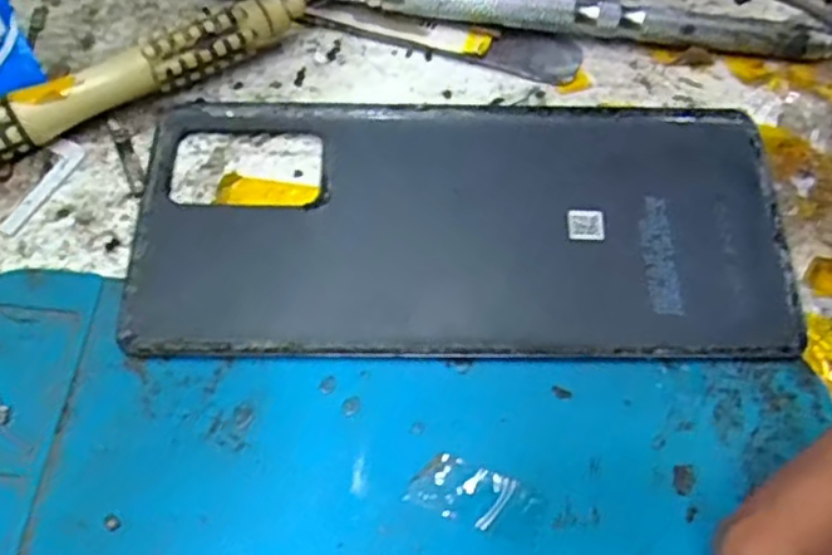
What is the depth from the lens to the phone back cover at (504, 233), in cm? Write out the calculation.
Edges: (133, 241), (785, 241)
Actual size across the line of sight ≈ 15.7 cm
Size in the image = 785 - 133 = 652 px
Focal length ≈ 780 px
Distance from the camera = focal length · actual size / size in the image = 780 · 15.7 / 652 = 18.8 cm
